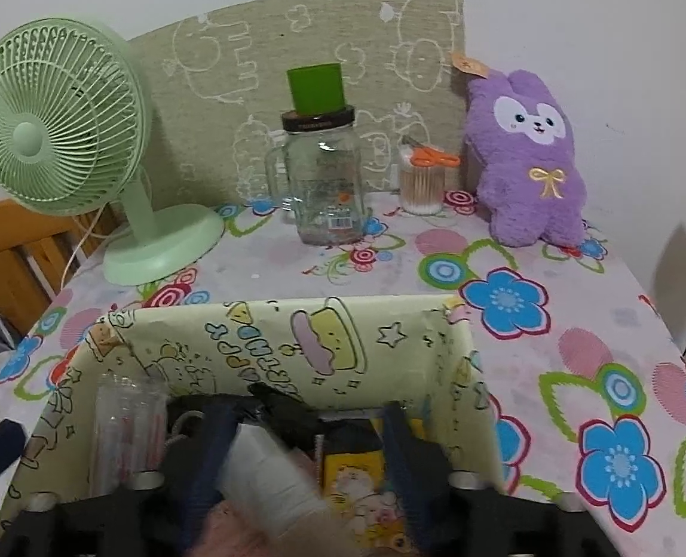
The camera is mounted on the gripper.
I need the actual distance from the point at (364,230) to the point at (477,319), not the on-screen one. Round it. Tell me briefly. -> 6 in
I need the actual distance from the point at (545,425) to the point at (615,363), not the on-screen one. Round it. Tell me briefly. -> 4 in
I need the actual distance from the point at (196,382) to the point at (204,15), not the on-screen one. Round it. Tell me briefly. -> 17 in
